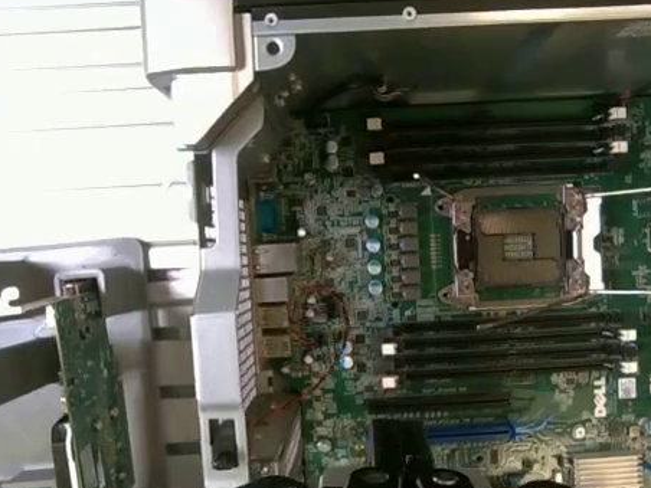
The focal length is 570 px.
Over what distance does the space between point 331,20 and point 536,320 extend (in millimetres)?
228

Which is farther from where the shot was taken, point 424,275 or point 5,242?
point 5,242

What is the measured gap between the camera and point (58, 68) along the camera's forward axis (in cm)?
39.0

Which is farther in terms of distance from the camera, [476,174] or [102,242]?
[102,242]

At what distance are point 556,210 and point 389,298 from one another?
117 mm

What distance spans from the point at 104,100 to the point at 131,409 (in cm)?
20.6

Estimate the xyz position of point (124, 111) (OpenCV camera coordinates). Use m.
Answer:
(-0.132, -0.087, 0.387)

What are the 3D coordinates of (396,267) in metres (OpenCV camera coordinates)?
(0.045, 0.015, 0.354)

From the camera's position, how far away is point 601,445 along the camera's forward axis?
13.56 inches

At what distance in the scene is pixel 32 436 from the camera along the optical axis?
376mm

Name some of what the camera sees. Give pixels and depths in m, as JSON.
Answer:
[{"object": "motherboard", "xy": [513, 308], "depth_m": 0.348}, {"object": "gpu", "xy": [88, 423], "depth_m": 0.314}]

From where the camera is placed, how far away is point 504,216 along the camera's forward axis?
1.148 feet

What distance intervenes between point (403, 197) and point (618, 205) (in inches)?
5.31

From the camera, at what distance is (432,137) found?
35.3cm

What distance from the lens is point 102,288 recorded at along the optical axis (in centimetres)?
33.8

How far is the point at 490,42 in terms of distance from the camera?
0.805ft

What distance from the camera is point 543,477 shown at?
347 mm

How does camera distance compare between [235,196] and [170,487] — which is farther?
[170,487]
